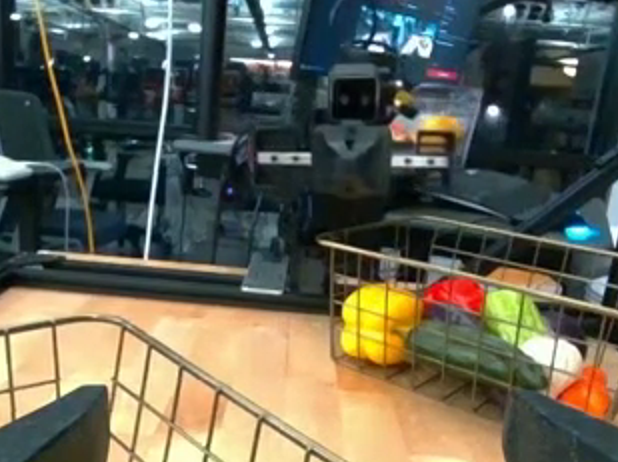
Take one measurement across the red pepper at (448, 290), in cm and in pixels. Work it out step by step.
Real size ≈ 5.3 cm
Opposite edges: (428, 286), (483, 299)
Apparent size = sqrt((483 - 428)^2 + (299 - 286)^2) = 57 px
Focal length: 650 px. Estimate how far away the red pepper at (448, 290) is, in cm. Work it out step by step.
Distance = focal length * real size / apparent size = 650 * 5.3 / 57 = 60.4 cm
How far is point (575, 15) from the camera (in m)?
3.318
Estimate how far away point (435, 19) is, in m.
1.262
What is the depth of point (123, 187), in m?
3.393
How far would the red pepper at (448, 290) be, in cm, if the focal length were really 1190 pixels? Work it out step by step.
Distance = focal length * real size / apparent size = 1190 * 5.3 / 57 = 110.6 cm
